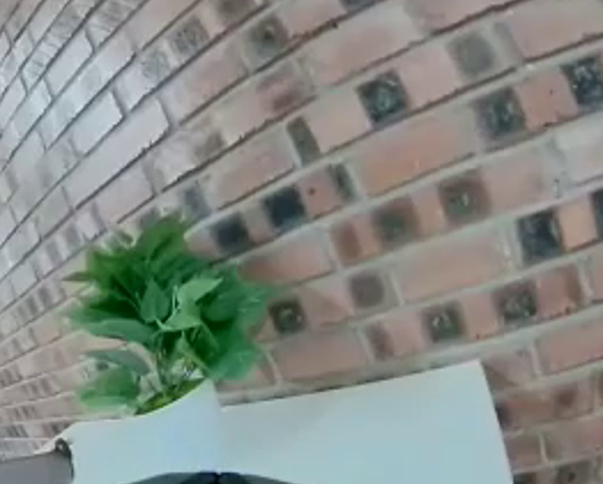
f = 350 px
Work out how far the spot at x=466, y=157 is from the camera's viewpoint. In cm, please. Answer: Maybe 34.4 centimetres.
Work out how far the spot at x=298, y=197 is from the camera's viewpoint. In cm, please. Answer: Maybe 39.8 centimetres.
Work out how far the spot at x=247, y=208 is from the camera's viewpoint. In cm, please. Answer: Maybe 41.6 centimetres.
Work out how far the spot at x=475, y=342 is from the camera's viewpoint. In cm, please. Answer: Maybe 36.5 centimetres.
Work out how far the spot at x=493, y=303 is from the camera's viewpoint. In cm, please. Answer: Maybe 35.5 centimetres.
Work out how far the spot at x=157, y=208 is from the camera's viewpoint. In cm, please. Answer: Maybe 45.3 centimetres.
